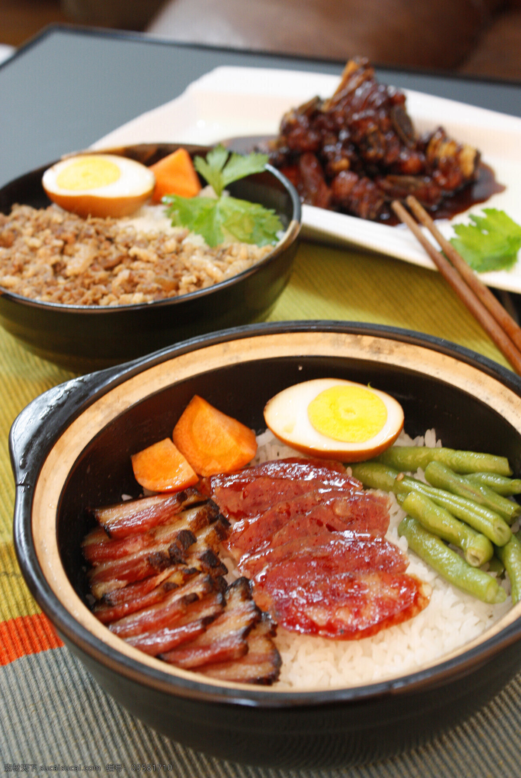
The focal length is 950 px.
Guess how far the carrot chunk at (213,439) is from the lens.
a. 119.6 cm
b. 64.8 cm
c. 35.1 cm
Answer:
c. 35.1 cm
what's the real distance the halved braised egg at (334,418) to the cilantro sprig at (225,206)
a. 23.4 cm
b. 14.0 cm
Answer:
b. 14.0 cm
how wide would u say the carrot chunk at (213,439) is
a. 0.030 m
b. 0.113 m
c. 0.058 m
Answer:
a. 0.030 m
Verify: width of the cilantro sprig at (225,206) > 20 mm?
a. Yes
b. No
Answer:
a. Yes
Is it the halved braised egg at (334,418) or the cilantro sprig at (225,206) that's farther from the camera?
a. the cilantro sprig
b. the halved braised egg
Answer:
a. the cilantro sprig
